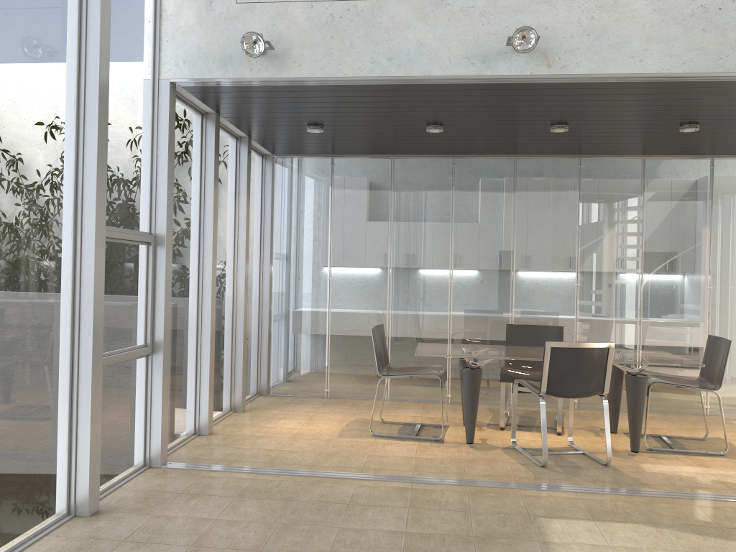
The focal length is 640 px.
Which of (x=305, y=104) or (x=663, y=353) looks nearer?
(x=305, y=104)

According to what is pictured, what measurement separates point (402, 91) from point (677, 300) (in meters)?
3.98

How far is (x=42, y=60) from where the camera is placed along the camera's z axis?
3197 millimetres

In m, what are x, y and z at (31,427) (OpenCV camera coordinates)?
(-1.68, 0.76, 3.18)

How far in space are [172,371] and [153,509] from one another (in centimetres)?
137

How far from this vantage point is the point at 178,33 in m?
4.41

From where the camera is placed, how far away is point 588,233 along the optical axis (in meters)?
6.76

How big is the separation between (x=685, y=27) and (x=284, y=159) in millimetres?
4310

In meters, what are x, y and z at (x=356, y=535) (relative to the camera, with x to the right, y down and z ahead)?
(-0.06, 1.36, 3.35)

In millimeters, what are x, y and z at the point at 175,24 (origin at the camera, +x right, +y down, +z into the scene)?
(-1338, -1747, 4420)

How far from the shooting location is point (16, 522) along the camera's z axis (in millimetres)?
3083

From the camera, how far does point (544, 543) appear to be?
10.9ft

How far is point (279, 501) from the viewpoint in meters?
3.83

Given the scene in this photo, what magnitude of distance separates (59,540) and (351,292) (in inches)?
167

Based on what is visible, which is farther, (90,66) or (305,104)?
(305,104)

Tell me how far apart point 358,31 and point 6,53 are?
2.18 meters

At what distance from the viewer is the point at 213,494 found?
3923 mm

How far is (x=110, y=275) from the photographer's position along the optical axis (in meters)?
3.91

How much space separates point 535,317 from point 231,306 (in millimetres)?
3202

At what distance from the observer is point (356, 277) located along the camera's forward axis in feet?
23.1

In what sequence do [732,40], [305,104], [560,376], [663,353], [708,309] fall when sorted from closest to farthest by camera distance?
[732,40]
[560,376]
[305,104]
[663,353]
[708,309]

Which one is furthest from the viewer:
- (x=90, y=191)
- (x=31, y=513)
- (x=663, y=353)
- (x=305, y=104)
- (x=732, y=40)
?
(x=663, y=353)

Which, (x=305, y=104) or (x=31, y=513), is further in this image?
(x=305, y=104)
